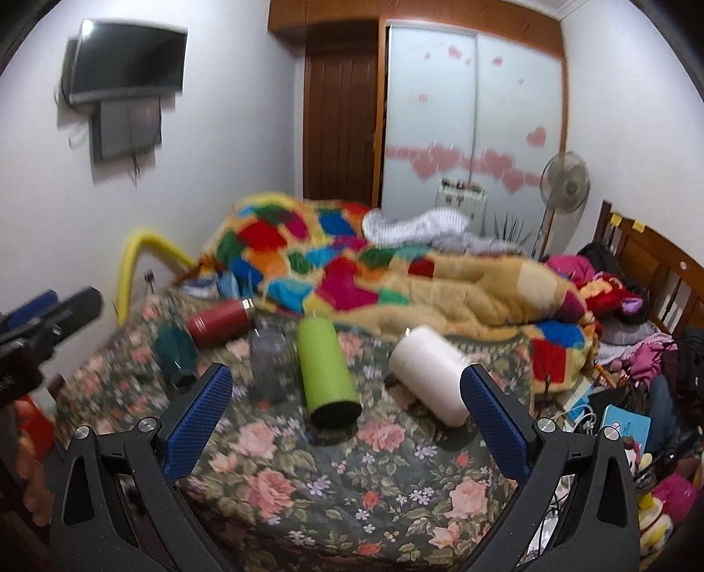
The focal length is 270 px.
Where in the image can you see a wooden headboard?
[650, 273]

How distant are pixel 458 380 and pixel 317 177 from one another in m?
2.859

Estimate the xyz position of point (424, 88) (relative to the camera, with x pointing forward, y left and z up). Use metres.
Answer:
(1.583, -0.616, 1.542)

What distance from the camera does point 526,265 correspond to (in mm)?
622

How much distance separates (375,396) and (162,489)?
0.345 m

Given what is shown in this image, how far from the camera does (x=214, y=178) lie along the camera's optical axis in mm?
1625

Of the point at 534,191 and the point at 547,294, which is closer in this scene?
the point at 547,294

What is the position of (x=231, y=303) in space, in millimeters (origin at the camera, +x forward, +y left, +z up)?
(453, 197, -21)

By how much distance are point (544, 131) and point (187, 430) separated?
2.466 meters

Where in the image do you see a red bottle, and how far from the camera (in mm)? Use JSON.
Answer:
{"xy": [220, 324], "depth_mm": 429}

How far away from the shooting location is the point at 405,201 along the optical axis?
2.081 m

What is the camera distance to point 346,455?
28.7 cm

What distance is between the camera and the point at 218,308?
44.1 centimetres

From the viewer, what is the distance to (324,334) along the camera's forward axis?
1.267 ft

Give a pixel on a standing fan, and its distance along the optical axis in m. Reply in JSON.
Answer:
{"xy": [562, 185], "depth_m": 1.177}

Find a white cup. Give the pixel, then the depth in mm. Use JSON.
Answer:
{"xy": [428, 373], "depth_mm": 311}

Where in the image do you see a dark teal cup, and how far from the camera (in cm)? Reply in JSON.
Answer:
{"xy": [177, 354], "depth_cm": 34.3}

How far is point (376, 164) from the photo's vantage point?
1971mm

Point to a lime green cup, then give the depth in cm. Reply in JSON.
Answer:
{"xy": [325, 370], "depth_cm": 32.8}

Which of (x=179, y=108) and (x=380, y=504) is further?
(x=179, y=108)

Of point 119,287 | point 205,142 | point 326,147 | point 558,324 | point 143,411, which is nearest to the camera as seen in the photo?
point 143,411

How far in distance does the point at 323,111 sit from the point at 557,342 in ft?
9.332

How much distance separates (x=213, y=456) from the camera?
0.271m
